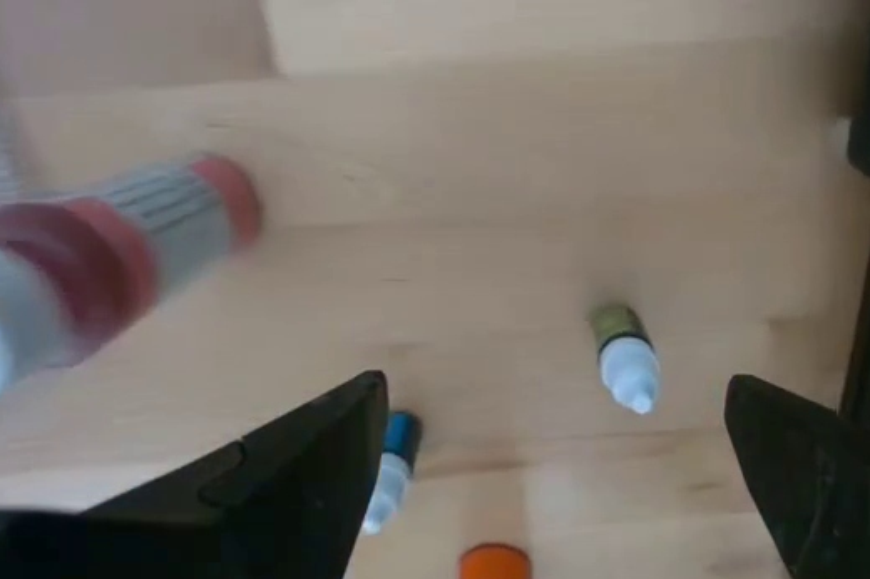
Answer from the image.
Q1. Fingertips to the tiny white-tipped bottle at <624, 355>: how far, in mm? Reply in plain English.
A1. The distance separating the tiny white-tipped bottle at <624, 355> from the fingertips is 58 millimeters.

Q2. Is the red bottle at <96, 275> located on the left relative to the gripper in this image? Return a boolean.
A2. true

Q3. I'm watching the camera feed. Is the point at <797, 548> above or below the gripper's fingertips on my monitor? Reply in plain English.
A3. The point at <797, 548> appears below the gripper's fingertips in the picture.

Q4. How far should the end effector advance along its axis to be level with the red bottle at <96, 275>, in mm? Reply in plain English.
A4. The axial distance from the jaws to the red bottle at <96, 275> is 11 millimeters.

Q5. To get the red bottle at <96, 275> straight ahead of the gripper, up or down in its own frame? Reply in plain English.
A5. In the gripper's own frame, the vertical direction toward the red bottle at <96, 275> is up.

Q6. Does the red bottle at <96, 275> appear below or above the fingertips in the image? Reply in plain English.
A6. In the image, the red bottle at <96, 275> is above the fingertips.

